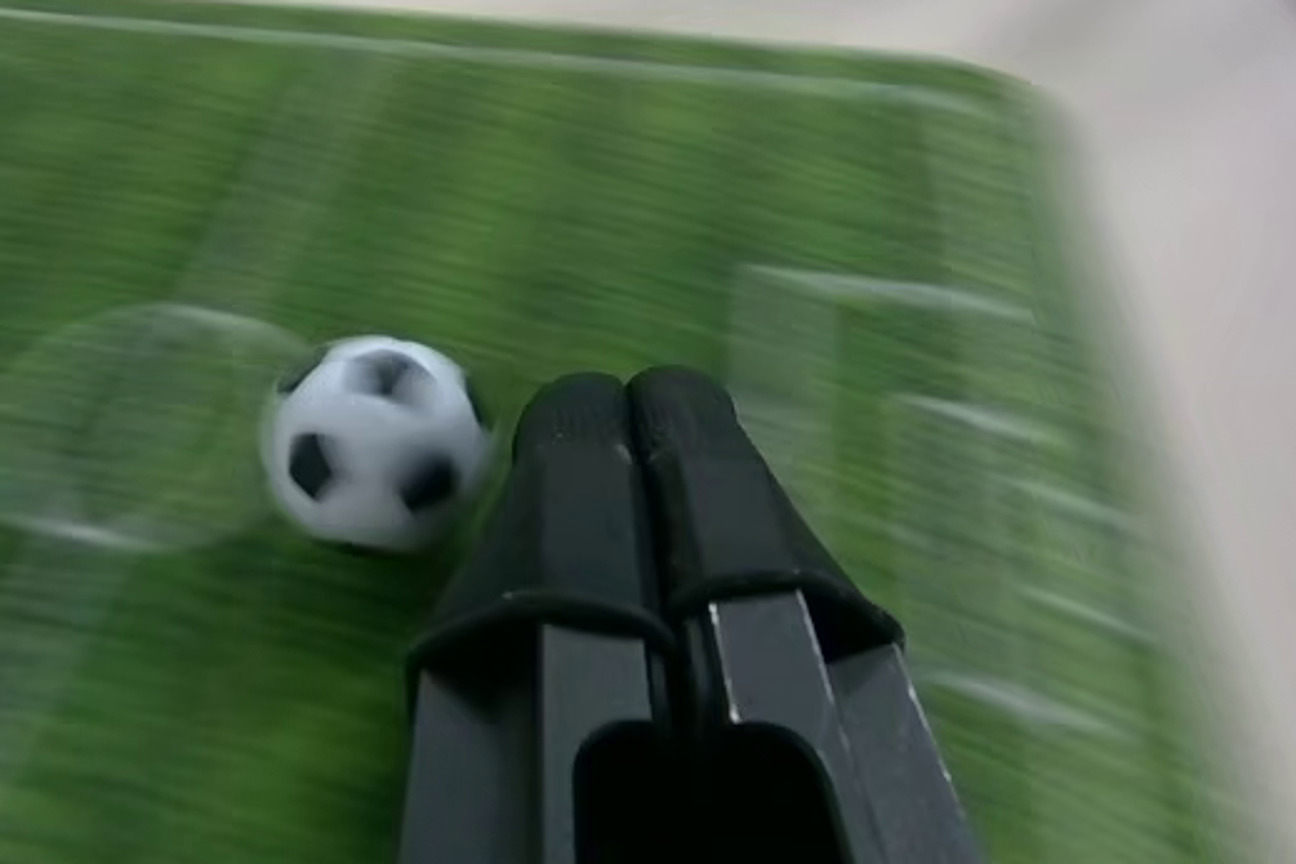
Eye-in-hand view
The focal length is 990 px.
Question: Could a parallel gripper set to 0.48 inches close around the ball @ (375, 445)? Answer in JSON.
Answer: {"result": false}

